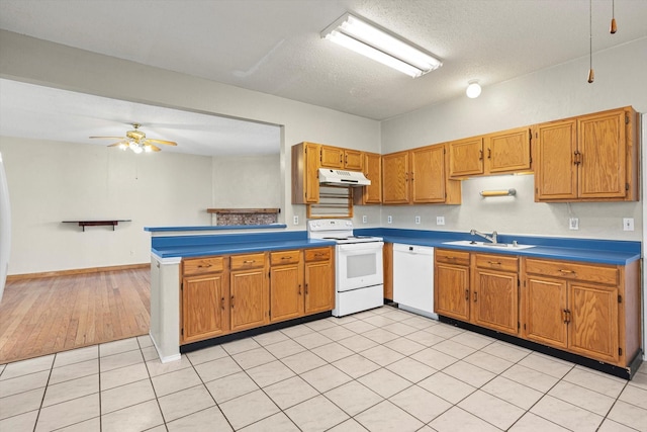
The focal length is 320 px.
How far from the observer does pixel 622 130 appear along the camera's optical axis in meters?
2.57

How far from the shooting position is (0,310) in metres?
4.09

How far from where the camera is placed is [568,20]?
242 cm

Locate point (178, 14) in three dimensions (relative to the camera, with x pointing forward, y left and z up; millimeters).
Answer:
(2346, 1054, 1462)

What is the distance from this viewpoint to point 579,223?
9.89 ft

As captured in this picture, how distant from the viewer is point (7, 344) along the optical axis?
3.06 m

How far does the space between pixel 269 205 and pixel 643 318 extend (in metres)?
6.87

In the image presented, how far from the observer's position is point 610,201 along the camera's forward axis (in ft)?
9.10

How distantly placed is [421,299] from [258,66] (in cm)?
309

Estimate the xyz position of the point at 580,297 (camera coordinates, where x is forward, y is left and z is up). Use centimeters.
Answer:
(255, -203, -65)

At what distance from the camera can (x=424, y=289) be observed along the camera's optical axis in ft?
12.2

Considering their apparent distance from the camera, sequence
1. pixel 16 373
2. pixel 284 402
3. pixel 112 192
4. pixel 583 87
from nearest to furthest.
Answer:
pixel 284 402, pixel 16 373, pixel 583 87, pixel 112 192

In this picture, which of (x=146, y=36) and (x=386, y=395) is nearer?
(x=386, y=395)

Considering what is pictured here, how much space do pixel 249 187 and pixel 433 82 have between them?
5.58 m

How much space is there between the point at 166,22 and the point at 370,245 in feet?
9.84

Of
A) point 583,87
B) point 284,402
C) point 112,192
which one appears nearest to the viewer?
point 284,402

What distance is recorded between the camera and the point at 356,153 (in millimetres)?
4473

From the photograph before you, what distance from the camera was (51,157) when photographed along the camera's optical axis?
629 centimetres

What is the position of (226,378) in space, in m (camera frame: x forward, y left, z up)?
(2.44, 0.73, -1.23)

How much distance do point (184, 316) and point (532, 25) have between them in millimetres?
3697

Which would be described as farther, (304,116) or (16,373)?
(304,116)

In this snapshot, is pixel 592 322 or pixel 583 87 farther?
pixel 583 87

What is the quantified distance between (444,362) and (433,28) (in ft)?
8.80
